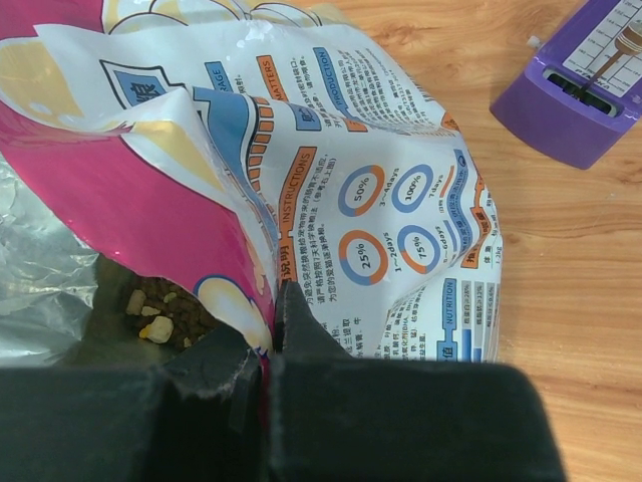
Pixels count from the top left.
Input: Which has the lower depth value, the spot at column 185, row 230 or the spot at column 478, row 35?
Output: spot at column 185, row 230
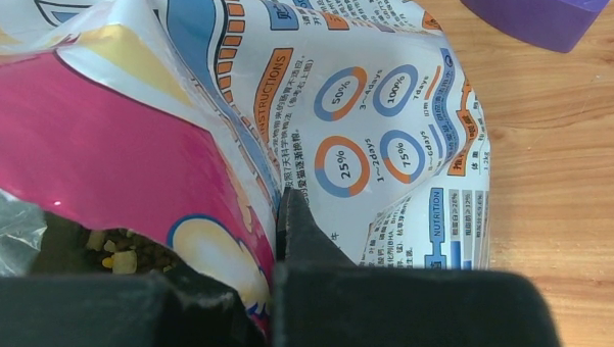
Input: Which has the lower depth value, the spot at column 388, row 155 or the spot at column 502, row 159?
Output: spot at column 388, row 155
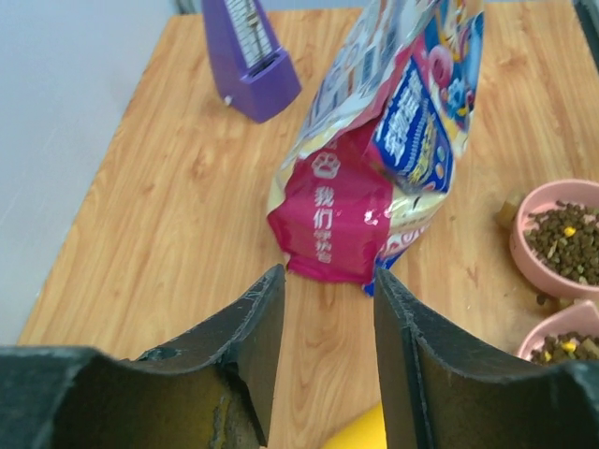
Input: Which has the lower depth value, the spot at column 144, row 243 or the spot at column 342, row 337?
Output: spot at column 342, row 337
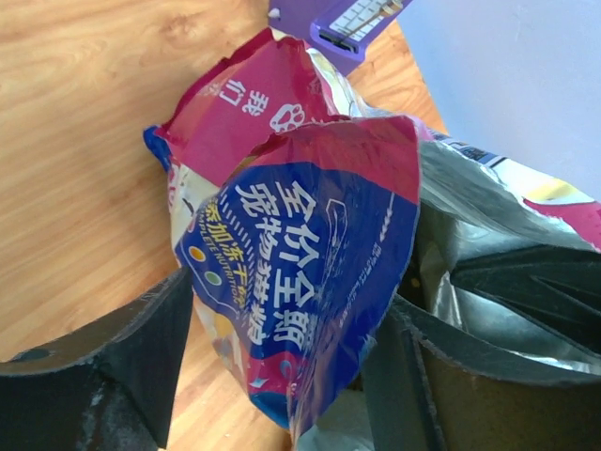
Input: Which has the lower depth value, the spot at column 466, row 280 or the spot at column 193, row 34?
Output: spot at column 466, row 280
